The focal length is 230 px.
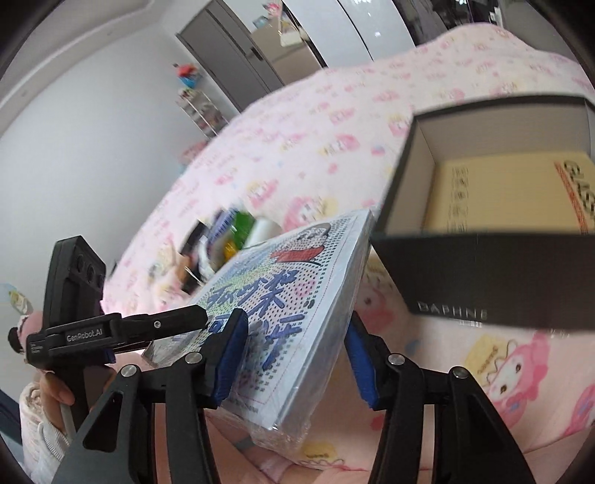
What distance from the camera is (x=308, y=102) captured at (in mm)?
719

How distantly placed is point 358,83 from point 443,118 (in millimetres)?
592

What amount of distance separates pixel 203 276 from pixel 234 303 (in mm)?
224

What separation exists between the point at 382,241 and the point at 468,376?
104 millimetres

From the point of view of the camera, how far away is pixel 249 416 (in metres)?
0.08

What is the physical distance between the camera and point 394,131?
38.1cm

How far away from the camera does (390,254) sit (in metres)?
0.15

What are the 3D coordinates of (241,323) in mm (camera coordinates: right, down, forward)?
(-25, 34, 106)

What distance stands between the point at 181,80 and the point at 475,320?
314.4 cm

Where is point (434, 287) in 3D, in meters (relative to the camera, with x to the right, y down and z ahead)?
(0.110, 0.027, 0.154)

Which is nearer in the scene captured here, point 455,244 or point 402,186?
point 455,244

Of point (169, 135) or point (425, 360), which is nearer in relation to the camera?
point (425, 360)

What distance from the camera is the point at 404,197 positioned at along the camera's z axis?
0.19 m

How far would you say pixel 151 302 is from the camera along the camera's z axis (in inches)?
17.23

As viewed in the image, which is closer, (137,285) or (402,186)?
(402,186)

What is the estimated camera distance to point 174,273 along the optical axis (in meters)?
0.45

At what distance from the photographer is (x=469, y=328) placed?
15.6 cm

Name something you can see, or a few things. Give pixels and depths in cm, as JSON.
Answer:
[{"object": "pack", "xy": [294, 298], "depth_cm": 12.7}, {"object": "open black box", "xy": [483, 268], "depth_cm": 10.8}]
